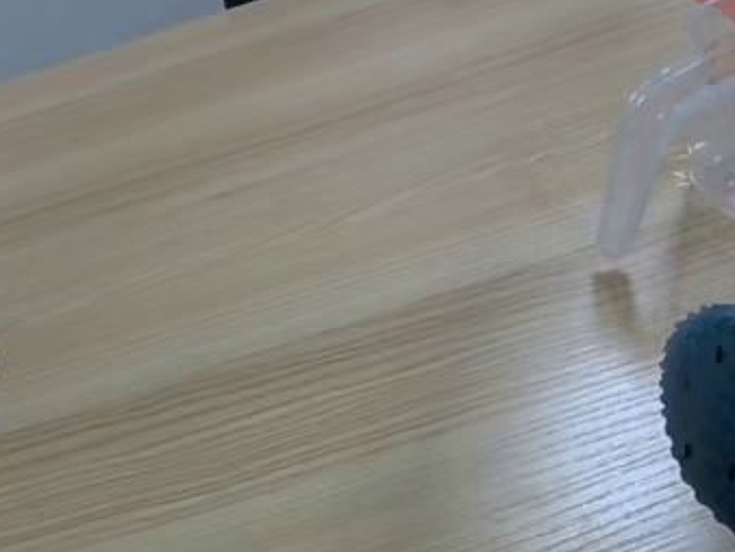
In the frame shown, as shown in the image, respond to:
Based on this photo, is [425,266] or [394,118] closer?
[425,266]

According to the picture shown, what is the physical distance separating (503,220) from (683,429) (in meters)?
0.352

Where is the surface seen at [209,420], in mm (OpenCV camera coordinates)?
(-73, 67, 387)

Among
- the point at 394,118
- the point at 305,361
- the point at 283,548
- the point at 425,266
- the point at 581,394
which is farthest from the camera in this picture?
the point at 394,118

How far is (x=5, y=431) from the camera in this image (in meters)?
0.398

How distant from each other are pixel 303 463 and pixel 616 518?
12.5 centimetres

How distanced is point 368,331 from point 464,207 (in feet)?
0.329

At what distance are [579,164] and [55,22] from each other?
0.653 meters

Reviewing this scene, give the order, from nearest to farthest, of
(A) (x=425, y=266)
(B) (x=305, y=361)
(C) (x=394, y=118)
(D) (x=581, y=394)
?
(D) (x=581, y=394) → (B) (x=305, y=361) → (A) (x=425, y=266) → (C) (x=394, y=118)

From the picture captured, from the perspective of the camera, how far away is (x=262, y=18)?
68.5 centimetres

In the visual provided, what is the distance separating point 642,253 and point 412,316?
114 millimetres

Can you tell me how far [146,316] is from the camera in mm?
446

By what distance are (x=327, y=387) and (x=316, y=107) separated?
0.243m

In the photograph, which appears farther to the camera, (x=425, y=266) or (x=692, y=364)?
(x=425, y=266)

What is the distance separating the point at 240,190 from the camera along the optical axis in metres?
0.517

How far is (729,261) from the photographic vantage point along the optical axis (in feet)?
1.367

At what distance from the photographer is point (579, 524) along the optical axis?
1.072 feet

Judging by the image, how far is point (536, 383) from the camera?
378 millimetres

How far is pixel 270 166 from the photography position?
0.530m

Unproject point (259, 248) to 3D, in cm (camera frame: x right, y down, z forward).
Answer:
(-6.1, -1.5, 47.4)

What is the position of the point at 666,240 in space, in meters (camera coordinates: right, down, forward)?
(0.142, -0.017, 0.432)

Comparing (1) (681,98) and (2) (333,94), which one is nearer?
(1) (681,98)

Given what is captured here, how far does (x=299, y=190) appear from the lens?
0.508 m
